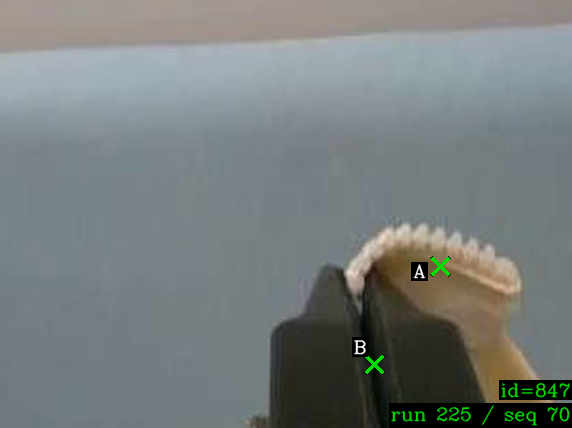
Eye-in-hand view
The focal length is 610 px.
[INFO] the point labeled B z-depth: 12 cm
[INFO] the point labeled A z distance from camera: 15 cm
